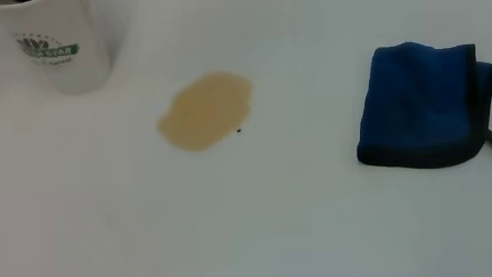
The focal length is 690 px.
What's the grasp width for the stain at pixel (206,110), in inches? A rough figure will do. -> 4 inches
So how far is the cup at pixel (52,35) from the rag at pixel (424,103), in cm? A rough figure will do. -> 31 centimetres
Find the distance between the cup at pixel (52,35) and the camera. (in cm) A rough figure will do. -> 58 centimetres
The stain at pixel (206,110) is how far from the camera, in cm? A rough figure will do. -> 62 centimetres
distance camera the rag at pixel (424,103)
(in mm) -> 591 millimetres
